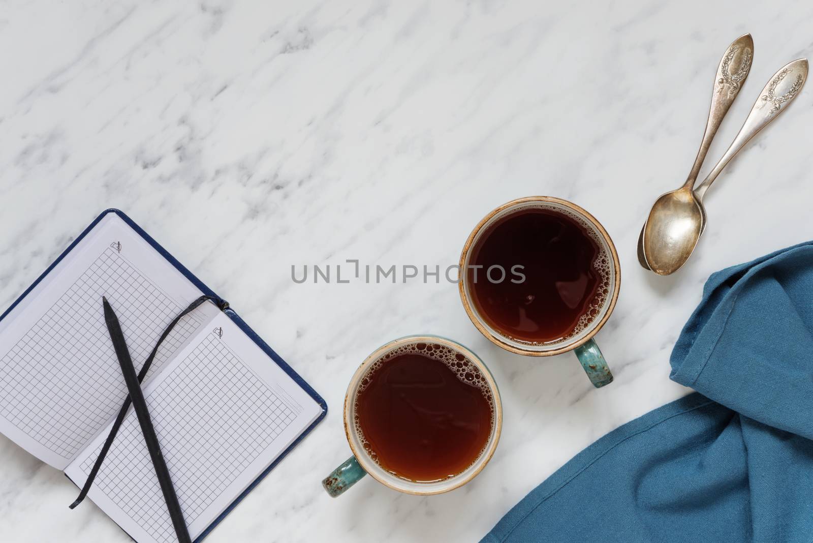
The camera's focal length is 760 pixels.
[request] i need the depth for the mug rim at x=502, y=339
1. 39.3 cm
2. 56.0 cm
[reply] 1.
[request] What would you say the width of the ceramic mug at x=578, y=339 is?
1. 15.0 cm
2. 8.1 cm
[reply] 2.
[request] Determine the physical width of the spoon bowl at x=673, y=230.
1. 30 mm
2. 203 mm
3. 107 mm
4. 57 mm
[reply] 1.
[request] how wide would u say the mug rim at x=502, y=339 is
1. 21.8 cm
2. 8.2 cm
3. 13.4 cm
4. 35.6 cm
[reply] 2.
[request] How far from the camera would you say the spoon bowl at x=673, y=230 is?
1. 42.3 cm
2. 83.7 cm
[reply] 1.
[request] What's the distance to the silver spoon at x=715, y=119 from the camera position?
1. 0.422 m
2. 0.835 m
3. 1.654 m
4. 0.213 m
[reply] 1.
